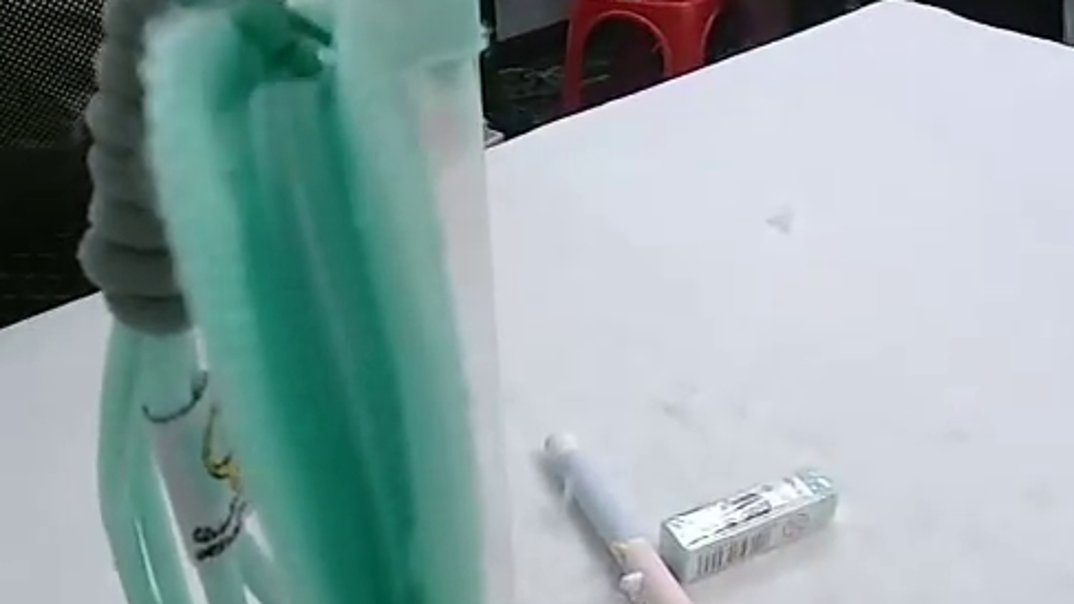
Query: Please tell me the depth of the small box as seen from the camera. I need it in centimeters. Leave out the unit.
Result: 32.2
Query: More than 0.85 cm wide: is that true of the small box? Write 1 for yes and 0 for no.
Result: 1
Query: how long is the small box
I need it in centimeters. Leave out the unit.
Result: 6.1
